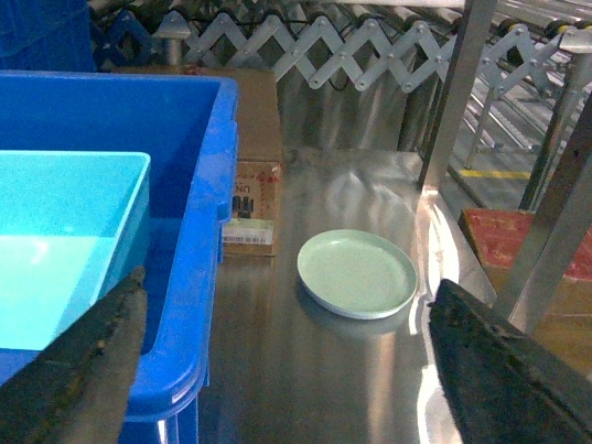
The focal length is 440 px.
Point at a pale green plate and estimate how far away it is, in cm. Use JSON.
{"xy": [357, 273], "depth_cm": 73.7}
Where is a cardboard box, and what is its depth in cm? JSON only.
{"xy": [251, 180], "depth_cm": 70.0}
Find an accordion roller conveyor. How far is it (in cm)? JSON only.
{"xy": [327, 47], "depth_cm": 120.9}
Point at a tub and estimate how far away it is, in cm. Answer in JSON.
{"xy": [7, 236], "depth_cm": 49.7}
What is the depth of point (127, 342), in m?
0.085
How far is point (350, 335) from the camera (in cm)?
62.6
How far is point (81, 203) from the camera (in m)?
0.473
